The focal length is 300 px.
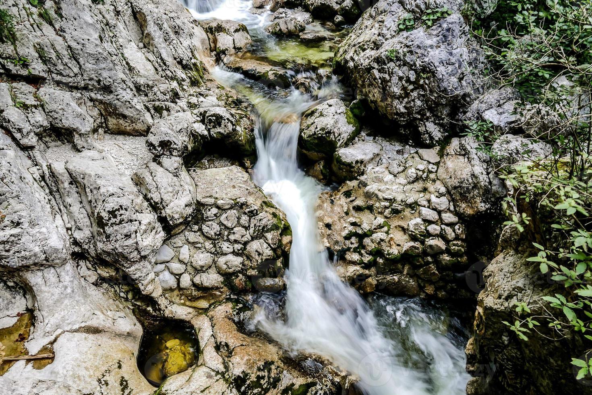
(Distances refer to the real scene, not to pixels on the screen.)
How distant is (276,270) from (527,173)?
370 centimetres

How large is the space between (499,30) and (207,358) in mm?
7264

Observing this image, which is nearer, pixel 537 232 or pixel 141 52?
pixel 537 232

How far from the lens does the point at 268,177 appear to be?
262 inches

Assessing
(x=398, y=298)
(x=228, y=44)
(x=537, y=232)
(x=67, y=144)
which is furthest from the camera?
(x=228, y=44)

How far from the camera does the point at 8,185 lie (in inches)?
136

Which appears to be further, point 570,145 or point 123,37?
point 123,37

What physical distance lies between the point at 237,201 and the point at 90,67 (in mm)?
3069

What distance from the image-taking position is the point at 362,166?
6039 millimetres

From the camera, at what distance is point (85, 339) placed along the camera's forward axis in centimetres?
365

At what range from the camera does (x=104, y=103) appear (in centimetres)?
483

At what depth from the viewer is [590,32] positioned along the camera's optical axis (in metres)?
3.63

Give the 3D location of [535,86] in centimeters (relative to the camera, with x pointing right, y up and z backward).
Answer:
(390, 180, -489)

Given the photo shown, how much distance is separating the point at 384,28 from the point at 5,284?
778cm

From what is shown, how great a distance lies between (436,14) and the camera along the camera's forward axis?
5.93m

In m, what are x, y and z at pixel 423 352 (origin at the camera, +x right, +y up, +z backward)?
(2.03, -2.47, -4.80)

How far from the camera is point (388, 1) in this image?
690 cm

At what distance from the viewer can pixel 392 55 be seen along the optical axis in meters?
5.89

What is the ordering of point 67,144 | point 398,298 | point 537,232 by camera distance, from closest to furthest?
point 537,232
point 67,144
point 398,298

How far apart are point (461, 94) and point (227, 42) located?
6.55 meters

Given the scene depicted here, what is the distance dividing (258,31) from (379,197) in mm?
7698

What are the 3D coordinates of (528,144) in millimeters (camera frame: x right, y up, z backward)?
(3664, 842, -4754)

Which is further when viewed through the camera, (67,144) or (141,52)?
(141,52)
